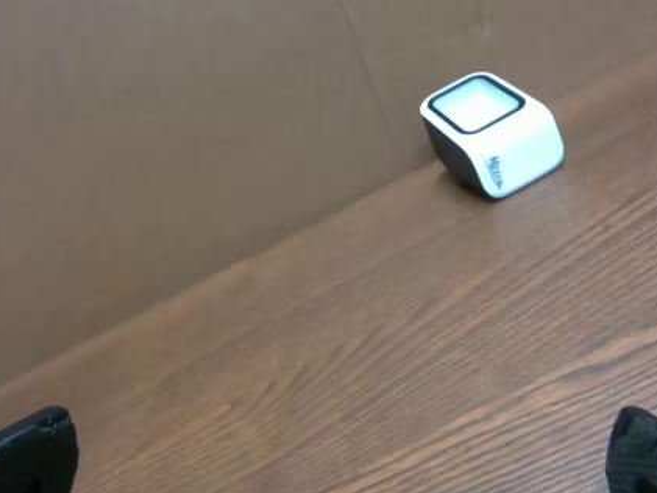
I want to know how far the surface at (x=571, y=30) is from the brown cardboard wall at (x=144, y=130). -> 52.0 centimeters.
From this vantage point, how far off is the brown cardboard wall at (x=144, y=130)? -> 57.8 centimeters.
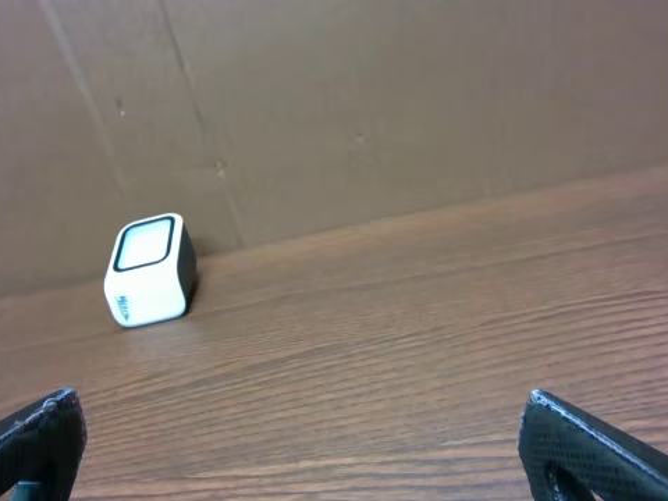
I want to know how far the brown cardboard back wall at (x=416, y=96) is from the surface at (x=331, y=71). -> 11.0 centimeters.
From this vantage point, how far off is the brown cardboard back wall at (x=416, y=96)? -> 56.8 centimeters.
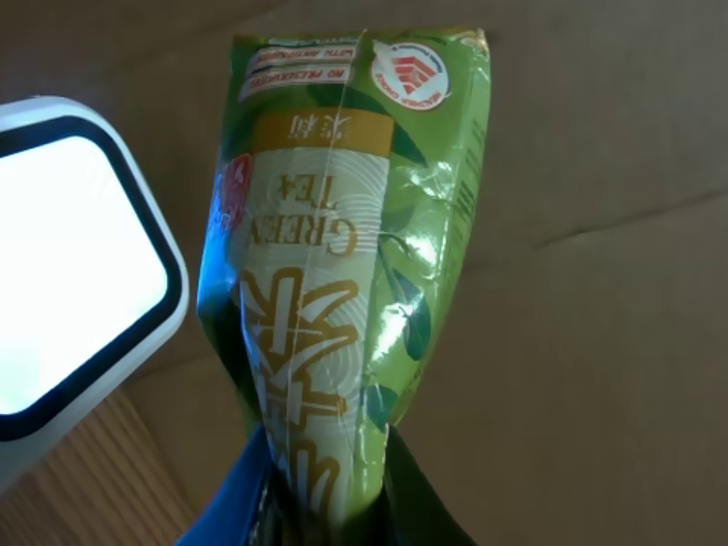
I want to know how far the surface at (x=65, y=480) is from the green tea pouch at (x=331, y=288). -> 19.1 centimeters.
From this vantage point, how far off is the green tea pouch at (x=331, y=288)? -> 8.0 centimeters.
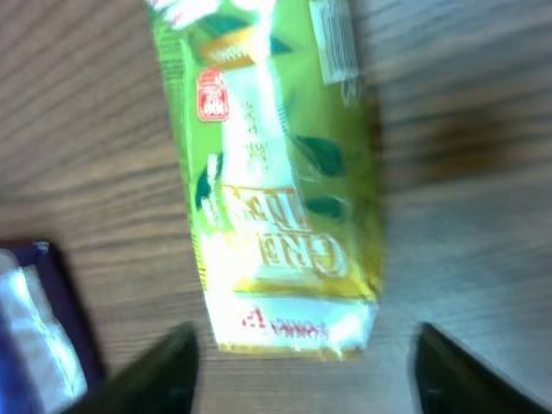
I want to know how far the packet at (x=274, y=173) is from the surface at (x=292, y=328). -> 4.9 centimeters.
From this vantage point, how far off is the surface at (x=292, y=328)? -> 11.7 centimeters.
